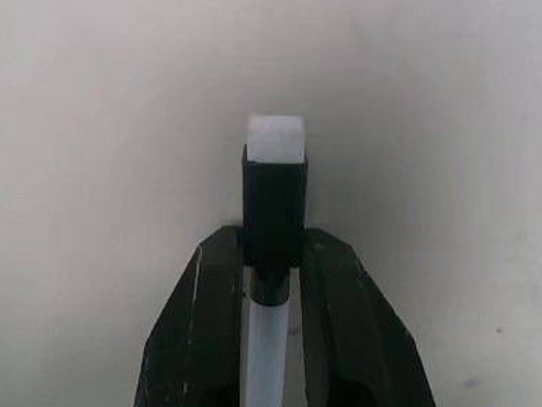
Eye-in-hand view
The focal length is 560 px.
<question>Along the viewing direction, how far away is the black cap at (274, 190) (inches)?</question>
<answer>4.6 inches</answer>
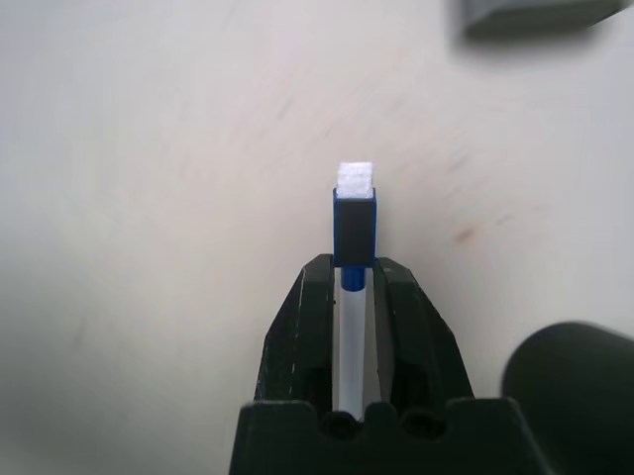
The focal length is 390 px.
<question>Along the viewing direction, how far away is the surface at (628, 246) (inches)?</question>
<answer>6.4 inches</answer>
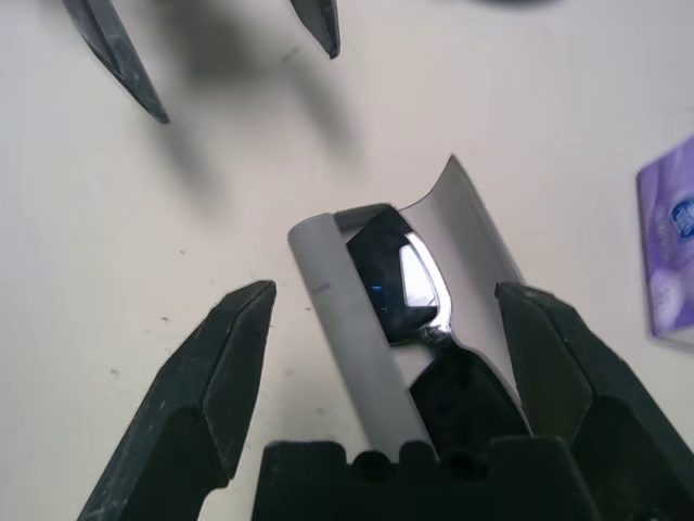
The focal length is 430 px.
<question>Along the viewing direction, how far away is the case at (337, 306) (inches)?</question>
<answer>7.7 inches</answer>
